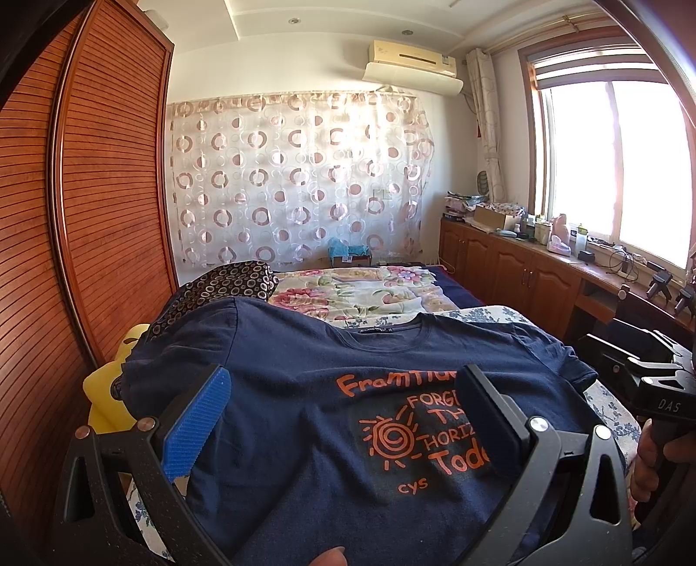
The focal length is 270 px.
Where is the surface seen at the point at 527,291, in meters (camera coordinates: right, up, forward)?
(1.100, 0.010, 1.320)

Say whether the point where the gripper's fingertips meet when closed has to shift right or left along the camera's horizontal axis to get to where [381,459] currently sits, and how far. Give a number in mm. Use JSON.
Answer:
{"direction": "right", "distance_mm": 39}

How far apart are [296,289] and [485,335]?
1002 millimetres

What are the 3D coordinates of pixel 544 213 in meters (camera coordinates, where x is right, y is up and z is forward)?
(1.497, 0.589, 1.512)

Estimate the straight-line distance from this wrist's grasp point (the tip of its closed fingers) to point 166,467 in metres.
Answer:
0.09

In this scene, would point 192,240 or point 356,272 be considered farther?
point 192,240

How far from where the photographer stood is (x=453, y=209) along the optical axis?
6.724ft

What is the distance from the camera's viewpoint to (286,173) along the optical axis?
187.1 cm

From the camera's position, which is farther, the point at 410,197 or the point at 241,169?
the point at 410,197

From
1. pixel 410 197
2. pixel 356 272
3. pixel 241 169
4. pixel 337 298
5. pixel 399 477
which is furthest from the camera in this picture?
pixel 410 197

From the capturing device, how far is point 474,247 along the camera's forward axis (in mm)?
1811

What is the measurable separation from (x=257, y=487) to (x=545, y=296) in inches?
61.73

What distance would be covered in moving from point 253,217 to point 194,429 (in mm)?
2075

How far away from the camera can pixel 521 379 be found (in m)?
0.30

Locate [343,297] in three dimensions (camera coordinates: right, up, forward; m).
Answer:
(0.007, -0.020, 1.239)

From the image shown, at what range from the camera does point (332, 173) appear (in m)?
1.93

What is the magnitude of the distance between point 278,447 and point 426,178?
88.47 inches

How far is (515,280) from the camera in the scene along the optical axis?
142.3 centimetres

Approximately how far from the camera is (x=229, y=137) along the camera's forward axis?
1666mm

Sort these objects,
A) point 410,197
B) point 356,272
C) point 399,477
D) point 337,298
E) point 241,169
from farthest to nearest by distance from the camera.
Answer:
1. point 410,197
2. point 241,169
3. point 356,272
4. point 337,298
5. point 399,477

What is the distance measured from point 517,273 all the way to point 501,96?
5.037 feet

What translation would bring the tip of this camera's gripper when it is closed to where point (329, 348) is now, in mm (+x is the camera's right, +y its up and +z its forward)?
(-19, -47, 262)

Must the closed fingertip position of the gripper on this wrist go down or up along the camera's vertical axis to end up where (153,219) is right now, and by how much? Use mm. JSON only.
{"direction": "up", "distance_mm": 360}

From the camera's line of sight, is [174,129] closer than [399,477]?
No

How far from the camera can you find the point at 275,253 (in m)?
2.09

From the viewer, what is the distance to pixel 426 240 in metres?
2.26
